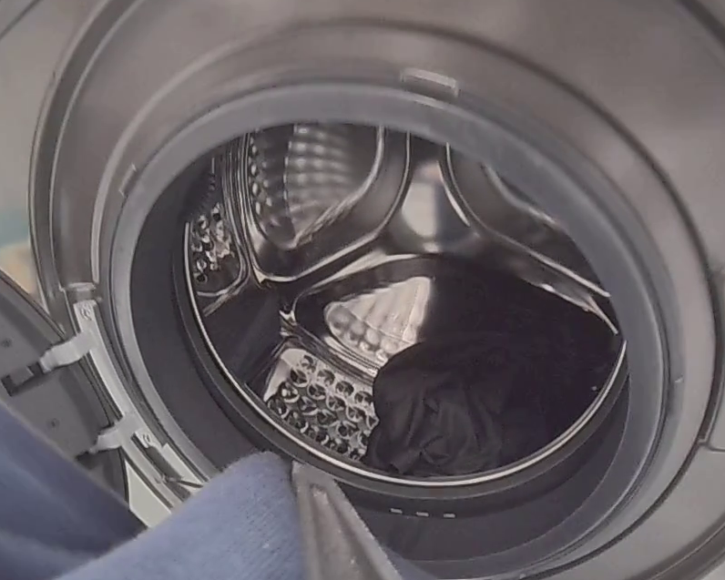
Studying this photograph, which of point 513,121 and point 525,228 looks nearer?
point 513,121

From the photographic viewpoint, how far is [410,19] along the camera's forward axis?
0.16 m

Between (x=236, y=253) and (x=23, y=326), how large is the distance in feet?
1.11

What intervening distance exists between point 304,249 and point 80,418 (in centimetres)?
33.9

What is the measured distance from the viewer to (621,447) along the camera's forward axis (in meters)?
0.21

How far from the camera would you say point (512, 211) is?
1.509 feet

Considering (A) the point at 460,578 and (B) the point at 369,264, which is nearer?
(A) the point at 460,578

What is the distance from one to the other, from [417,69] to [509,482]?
0.929 ft

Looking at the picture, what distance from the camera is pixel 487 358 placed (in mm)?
481

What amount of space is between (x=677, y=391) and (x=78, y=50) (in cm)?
33.4

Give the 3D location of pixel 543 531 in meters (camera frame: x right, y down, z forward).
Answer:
(0.109, 0.143, 0.267)

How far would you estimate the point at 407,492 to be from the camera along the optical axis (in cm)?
35.8

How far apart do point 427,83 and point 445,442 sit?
1.050 feet

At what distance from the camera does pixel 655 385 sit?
0.631ft

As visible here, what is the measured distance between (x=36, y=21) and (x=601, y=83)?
283 millimetres

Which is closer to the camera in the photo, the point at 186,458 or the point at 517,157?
the point at 517,157

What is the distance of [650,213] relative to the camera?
0.545 ft

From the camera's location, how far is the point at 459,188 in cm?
46.1

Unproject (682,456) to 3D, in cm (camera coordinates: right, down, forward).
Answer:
(15.2, 8.1, 20.4)

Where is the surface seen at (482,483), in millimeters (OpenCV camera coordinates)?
(90, 142, 344)

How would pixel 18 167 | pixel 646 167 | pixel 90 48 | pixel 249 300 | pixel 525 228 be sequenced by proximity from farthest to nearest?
pixel 249 300 > pixel 525 228 > pixel 18 167 > pixel 90 48 > pixel 646 167

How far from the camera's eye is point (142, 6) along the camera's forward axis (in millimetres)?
182

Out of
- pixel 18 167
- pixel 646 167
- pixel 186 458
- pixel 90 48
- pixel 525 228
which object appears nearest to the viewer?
pixel 646 167
